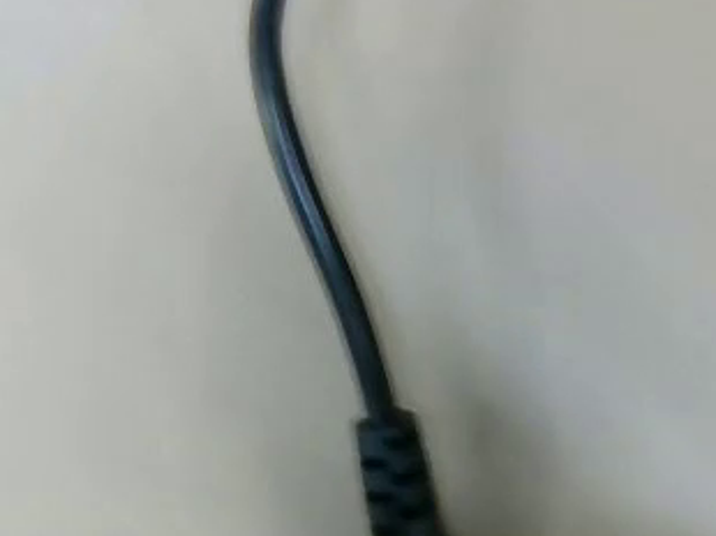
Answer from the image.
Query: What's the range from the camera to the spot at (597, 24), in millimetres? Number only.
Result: 187
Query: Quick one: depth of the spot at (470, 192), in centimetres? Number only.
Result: 18.6
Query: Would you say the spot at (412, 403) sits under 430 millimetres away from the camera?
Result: Yep.
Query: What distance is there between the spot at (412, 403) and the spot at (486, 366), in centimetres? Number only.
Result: 1.8
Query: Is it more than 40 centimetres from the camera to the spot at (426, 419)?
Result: Nope.
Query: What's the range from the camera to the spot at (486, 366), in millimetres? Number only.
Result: 180
